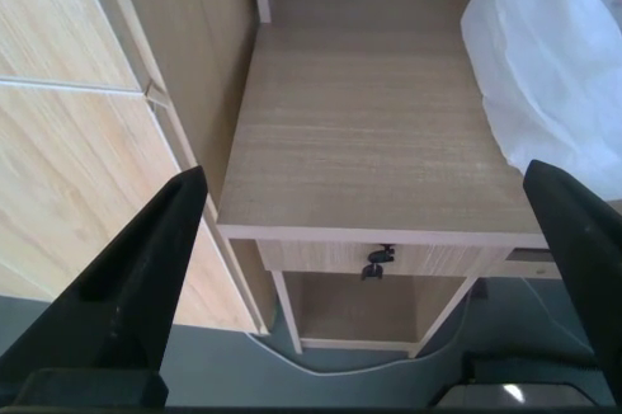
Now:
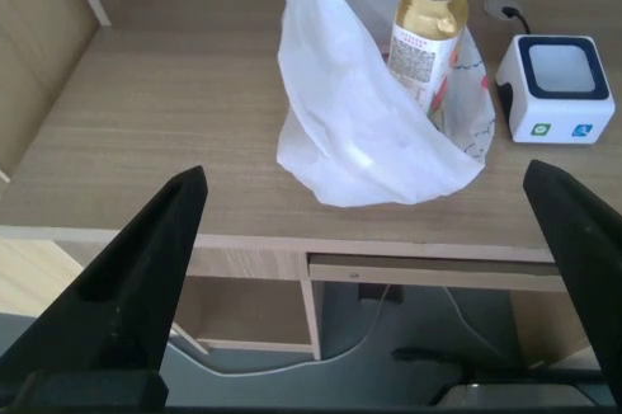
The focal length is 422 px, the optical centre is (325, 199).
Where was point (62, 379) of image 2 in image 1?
on the gripper
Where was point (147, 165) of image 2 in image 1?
[361, 163]
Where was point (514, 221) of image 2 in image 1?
out of view
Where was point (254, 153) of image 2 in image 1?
[463, 151]
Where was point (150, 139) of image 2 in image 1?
[354, 137]
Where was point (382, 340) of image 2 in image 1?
[473, 338]
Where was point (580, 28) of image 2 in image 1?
out of view
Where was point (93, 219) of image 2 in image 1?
[319, 217]
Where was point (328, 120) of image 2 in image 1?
[573, 118]
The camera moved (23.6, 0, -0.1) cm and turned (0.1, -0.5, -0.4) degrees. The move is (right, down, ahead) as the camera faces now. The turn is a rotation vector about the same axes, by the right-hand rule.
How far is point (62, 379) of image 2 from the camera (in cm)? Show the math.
Match in image 1: it moves with the camera, so can't triangulate
Depth ≈ 6.6 cm
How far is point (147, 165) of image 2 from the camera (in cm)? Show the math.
Match in image 1: (361, 163)
Lens distortion: small
With the camera's turn undone = (361, 163) rotated by (-0.1, 0.5, 0.4) degrees = (365, 164)
Shift in x = 365 - 147 = 218 px
Pixels from centre = 365 - 325 = 40 px
Depth = (focal length * move right - pixels from centre * move ahead) / shift = (422 * 23.6 - 40 * (-0.1)) / 218 = (9959.2 - (-4)) / 218 = 9963.2 / 218 = 45.7 cm
